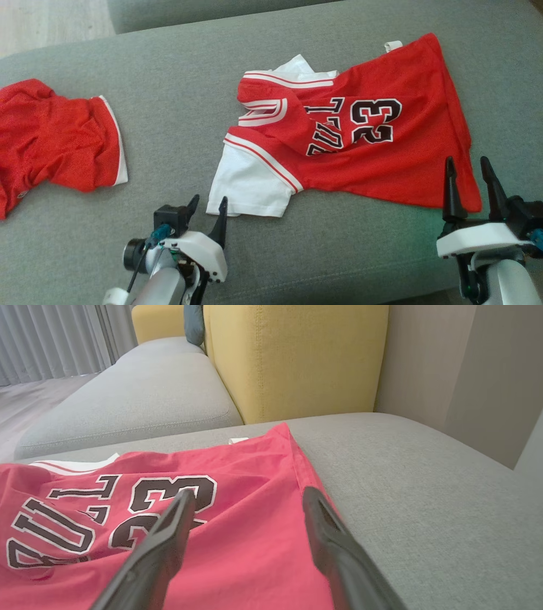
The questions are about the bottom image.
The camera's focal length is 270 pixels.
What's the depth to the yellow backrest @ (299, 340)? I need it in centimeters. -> 55.9 cm.
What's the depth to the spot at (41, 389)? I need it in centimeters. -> 263.5 cm.
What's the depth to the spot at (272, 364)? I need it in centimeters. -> 57.3 cm.
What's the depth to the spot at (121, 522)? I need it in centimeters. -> 21.5 cm.
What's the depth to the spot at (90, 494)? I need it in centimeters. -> 23.6 cm.
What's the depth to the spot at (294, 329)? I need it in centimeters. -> 54.8 cm.
